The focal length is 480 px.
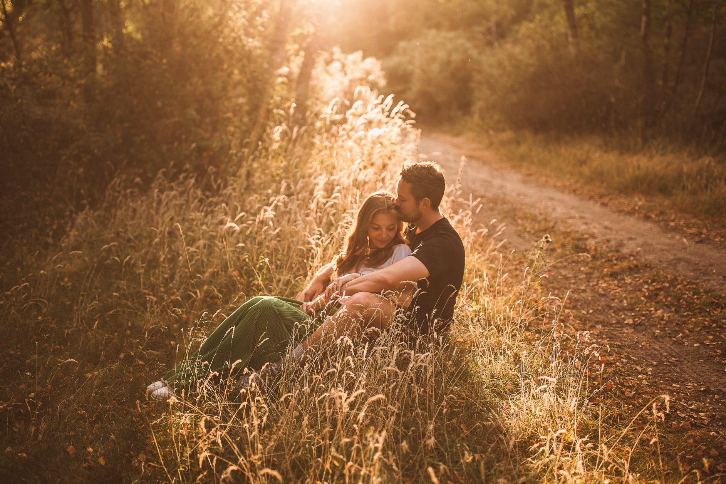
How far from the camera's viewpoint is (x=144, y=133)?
676 centimetres

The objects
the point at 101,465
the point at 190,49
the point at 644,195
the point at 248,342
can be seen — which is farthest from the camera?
the point at 644,195

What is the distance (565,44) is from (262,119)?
9.78 metres

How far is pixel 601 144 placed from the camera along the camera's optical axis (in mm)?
10789

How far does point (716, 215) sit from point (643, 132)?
4304mm

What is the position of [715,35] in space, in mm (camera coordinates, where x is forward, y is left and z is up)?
(11243, -8194, 4793)

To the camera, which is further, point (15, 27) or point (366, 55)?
point (366, 55)

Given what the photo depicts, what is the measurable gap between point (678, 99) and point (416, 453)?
11.5m

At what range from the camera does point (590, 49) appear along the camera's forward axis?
13429 millimetres

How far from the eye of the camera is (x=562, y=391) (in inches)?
118

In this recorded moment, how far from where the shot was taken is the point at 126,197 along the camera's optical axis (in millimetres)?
6715

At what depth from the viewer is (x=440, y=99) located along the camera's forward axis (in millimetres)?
20030

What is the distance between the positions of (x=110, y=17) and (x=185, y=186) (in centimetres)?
334

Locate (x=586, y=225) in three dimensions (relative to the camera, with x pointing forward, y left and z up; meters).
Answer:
(7.10, -3.31, 0.24)

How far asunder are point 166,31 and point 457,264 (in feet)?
18.8

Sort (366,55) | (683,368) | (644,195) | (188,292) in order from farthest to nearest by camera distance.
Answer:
(366,55) > (644,195) > (188,292) > (683,368)

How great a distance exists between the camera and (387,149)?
6.41m

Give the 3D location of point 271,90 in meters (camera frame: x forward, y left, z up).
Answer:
(7.79, 1.49, 2.47)

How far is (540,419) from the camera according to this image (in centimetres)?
296

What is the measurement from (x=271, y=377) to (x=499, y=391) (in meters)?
1.65

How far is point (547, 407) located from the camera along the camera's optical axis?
2.97m

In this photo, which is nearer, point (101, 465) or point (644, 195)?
point (101, 465)

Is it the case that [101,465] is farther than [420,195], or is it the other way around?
[420,195]
